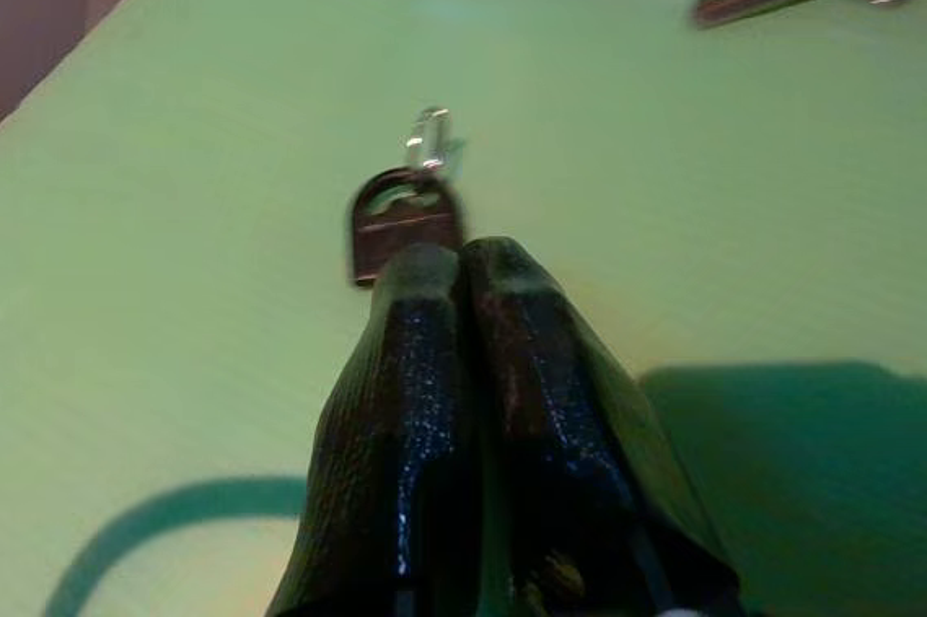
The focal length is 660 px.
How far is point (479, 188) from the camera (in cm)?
12.8
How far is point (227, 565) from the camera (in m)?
0.097
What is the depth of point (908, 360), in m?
0.101
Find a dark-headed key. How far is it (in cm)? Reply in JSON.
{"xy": [403, 222], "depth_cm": 12.6}
